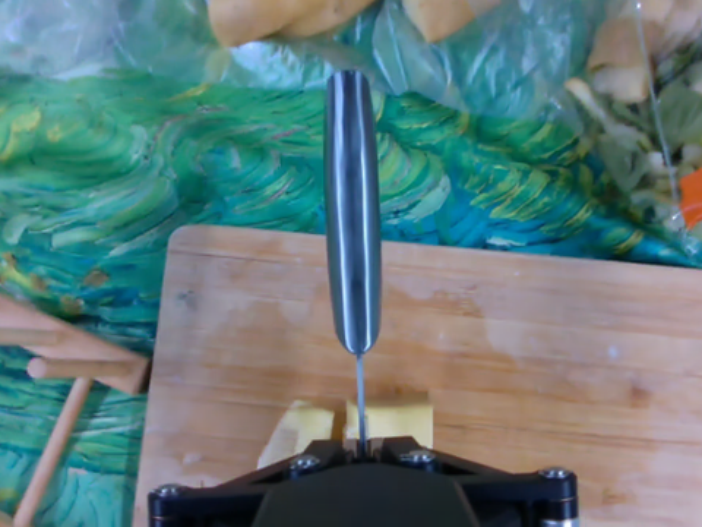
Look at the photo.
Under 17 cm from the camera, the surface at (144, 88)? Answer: no
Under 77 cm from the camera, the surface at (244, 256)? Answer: yes
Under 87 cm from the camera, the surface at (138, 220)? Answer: yes
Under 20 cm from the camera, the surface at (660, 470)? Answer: no
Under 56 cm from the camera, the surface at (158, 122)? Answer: yes
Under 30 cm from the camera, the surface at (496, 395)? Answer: no
